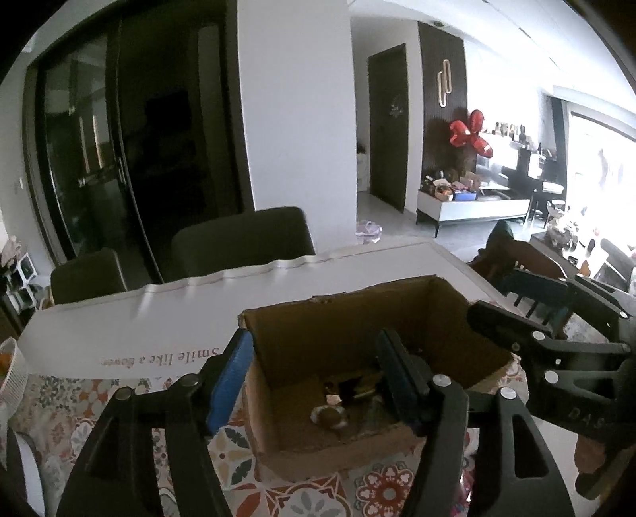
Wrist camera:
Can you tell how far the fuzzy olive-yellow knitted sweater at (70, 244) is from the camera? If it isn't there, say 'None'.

None

What depth does the camera see the open brown cardboard box at (358, 318) at? If it isn't there, say 'None'.

Around 26.6 centimeters.

